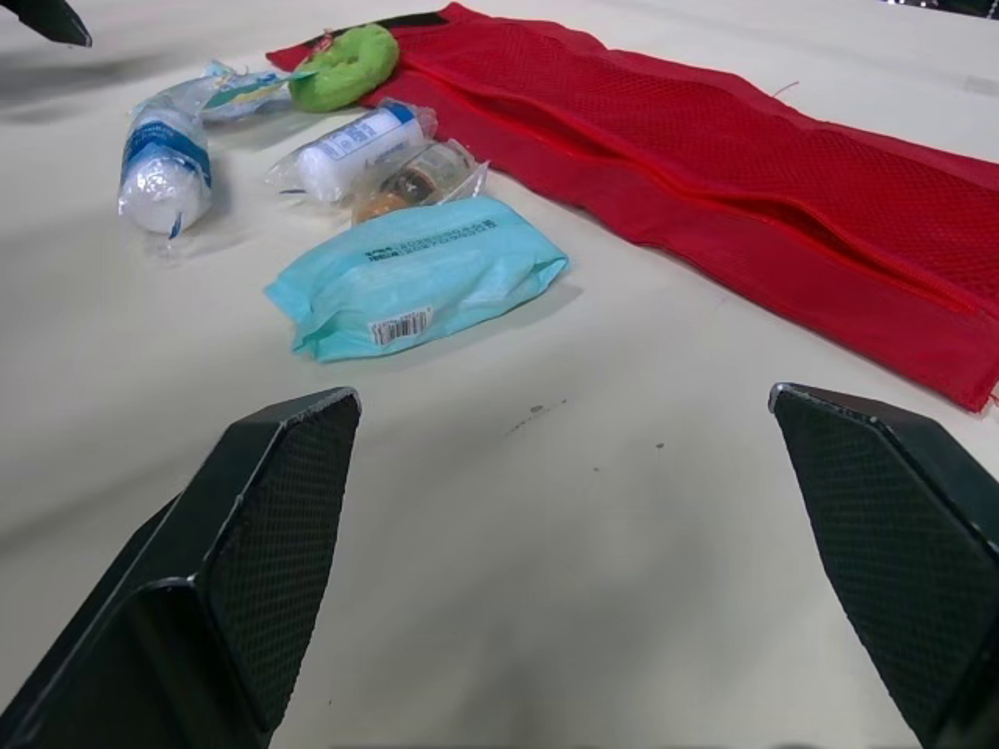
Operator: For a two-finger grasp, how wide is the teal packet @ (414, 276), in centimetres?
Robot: 4.9 centimetres
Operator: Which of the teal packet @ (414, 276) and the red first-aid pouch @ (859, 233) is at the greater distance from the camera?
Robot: the red first-aid pouch
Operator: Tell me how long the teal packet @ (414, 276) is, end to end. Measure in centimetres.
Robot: 9.2 centimetres
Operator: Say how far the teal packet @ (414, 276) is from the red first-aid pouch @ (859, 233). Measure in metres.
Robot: 0.180 metres
